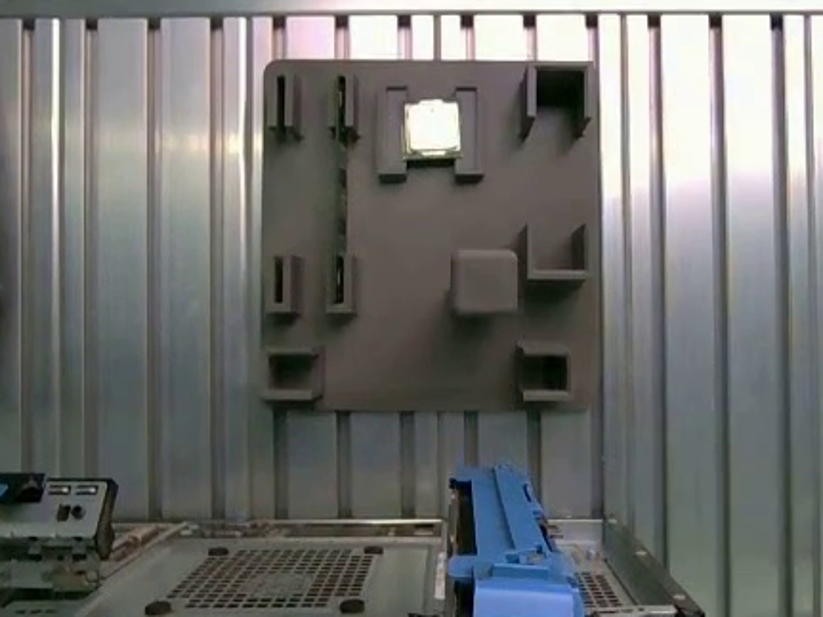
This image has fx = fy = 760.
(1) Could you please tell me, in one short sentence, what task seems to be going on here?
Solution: Computer parts seem to be being taken apart or put together, with a holder for sorting them.
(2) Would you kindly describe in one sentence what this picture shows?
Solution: A grey board with slots and holders stands against ribbed, shiny metal-looking panels, holding a small square chip, with an open metal case and a blue part below it.
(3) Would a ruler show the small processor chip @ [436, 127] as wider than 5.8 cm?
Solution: no
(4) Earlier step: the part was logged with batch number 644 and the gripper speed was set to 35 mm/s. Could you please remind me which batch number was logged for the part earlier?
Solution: Batch number 644
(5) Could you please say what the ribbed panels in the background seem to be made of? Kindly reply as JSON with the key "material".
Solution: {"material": "metal"}
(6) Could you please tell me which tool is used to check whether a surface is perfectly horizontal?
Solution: A spirit level
